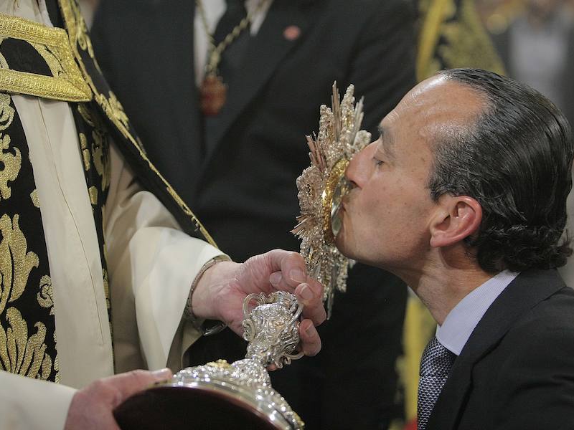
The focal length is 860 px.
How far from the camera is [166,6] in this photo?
2793 mm

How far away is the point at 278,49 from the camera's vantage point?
263 centimetres

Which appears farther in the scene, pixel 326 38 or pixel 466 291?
pixel 326 38

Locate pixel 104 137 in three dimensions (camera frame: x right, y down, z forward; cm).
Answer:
(-44, -19, 210)

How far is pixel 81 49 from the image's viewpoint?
6.86 ft

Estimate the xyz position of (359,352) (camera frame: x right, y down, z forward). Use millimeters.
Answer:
(224, 429, 2675)

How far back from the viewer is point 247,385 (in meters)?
1.53

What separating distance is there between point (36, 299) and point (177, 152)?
3.06 feet

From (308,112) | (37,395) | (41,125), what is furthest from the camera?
(308,112)

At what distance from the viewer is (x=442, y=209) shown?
1954mm

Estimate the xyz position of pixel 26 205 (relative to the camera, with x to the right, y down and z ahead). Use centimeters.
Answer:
(-55, -2, 182)

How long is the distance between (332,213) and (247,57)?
2.64 feet

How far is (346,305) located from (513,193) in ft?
2.86

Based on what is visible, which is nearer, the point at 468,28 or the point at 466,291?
the point at 466,291

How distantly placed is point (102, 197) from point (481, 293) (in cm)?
91

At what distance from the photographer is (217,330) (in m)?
2.08

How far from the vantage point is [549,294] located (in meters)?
1.87

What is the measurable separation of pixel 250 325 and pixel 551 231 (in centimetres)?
73

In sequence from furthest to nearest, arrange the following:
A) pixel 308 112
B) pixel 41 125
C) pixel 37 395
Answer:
pixel 308 112
pixel 41 125
pixel 37 395

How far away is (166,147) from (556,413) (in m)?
1.52

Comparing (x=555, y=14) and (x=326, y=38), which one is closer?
(x=326, y=38)

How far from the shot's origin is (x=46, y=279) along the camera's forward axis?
183 cm

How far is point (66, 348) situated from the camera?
6.14ft
